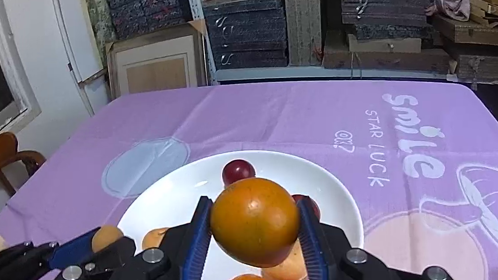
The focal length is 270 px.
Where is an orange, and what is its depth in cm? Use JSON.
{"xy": [254, 214], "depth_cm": 10.1}
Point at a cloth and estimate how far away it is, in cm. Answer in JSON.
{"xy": [442, 188], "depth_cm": 28.4}
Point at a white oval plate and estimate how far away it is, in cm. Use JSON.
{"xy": [167, 204], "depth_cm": 32.3}
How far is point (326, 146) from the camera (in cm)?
39.8
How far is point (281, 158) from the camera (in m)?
0.34
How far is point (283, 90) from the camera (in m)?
0.59
